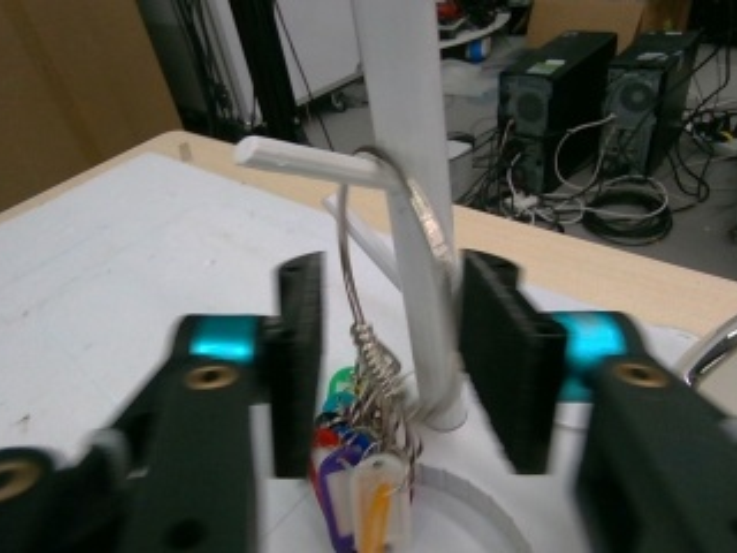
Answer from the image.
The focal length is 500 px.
Depth reading at the post at pixel 406,139? Reply in plain English.
Answer:
Maybe 13.5 cm.
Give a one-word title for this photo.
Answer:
Keyring
Depth estimate for the spot at 579,173, please. Reply in plain English.
Answer:
The spot at 579,173 sits about 168.8 cm away.
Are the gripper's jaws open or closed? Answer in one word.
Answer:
Open
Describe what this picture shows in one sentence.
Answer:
A black two-fingered gripper reaches toward a metal ring of colourful key tags hanging from a peg on a white stand, on a table with computer towers and tangled cables on the floor behind it.
